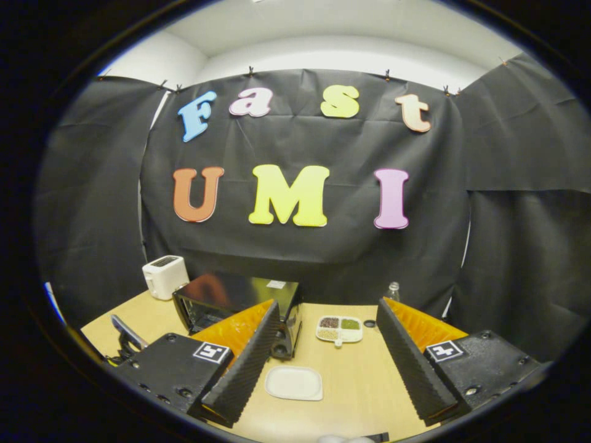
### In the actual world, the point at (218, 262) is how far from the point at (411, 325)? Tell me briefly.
93 centimetres or so.

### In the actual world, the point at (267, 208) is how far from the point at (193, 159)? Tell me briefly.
53 centimetres or so.

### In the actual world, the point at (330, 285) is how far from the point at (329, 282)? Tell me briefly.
2 centimetres or so.

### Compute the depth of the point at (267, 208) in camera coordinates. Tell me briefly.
88 centimetres.

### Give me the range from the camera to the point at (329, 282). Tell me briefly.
Maybe 84 centimetres.

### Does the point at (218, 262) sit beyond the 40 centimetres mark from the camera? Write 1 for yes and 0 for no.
1

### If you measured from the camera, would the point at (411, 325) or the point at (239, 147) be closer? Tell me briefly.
The point at (411, 325) is nearer.

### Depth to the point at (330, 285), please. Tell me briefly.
About 84 centimetres.

